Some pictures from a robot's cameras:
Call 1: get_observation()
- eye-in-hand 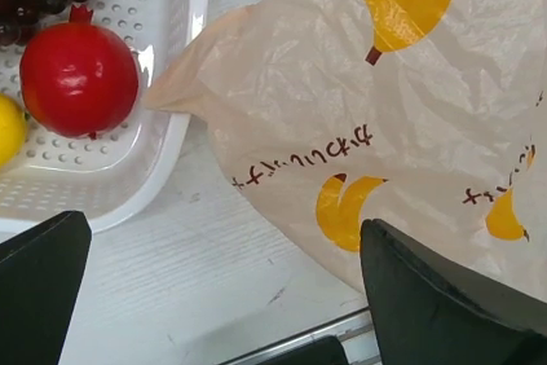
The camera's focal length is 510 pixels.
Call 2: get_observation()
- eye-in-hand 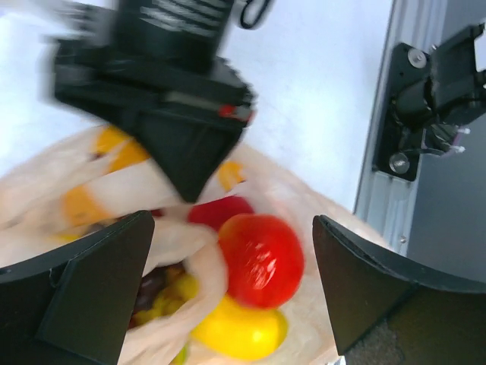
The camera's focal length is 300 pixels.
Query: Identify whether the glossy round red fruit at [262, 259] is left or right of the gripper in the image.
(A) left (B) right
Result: (B)
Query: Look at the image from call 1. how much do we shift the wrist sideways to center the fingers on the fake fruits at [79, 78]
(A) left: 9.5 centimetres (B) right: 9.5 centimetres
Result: (A)
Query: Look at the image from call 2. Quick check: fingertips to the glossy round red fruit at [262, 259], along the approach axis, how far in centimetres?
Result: 1.5 centimetres
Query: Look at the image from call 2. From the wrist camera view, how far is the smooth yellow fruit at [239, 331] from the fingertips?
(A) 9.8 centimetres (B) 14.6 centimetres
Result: (B)
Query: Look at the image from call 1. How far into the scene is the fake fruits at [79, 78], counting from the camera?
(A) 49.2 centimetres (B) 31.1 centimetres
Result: (B)
